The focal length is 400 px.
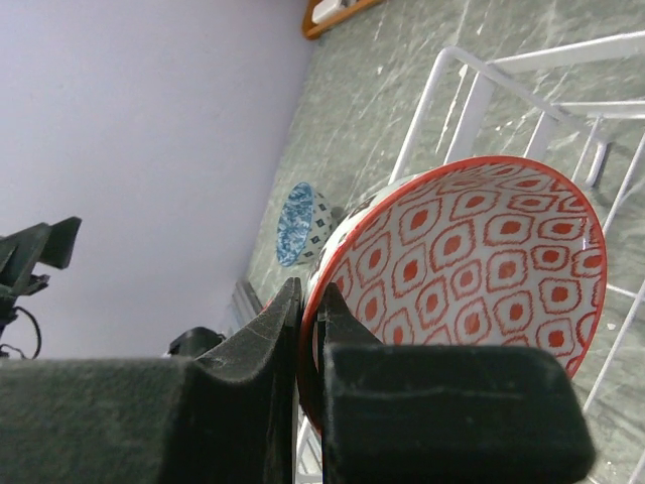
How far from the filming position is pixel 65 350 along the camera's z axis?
2.695 feet

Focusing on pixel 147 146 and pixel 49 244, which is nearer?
pixel 49 244

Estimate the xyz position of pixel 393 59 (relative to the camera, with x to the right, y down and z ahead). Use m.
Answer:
(0.082, -0.233, 0.512)

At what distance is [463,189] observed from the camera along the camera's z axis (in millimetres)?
150

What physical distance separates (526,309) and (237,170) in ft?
2.50

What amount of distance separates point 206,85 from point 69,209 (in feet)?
1.17

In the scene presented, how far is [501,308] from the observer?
170 mm

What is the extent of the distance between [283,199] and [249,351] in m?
0.71

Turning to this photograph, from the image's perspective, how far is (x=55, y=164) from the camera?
72.5cm

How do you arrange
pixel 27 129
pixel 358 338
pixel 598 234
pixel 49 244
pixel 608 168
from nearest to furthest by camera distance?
pixel 358 338, pixel 598 234, pixel 608 168, pixel 49 244, pixel 27 129

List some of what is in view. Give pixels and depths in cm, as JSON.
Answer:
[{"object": "red-patterned bowl", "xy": [484, 262], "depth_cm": 16.8}]

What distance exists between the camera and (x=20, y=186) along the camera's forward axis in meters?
0.71

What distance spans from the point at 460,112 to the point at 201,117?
1.908 ft

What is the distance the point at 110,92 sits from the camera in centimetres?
72.6

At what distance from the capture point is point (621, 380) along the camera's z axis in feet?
0.71

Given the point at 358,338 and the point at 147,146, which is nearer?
the point at 358,338

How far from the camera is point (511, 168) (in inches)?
5.37

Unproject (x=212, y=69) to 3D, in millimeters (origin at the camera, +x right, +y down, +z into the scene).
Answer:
(-233, -336, 779)
